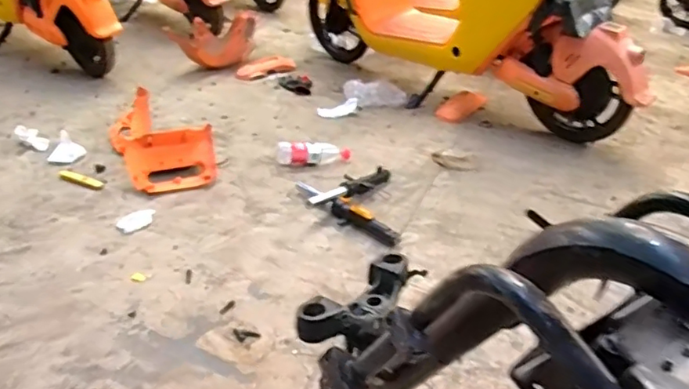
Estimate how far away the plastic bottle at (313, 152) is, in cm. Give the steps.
Edges: (276, 153), (350, 153)
Actual size ≈ 22.5 cm
Size in the image = 350 − 276 = 74 px
Focal length ≈ 580 px
Distance from the camera = focal length × actual size ÷ size in the image = 580 × 22.5 ÷ 74 = 176.4 cm
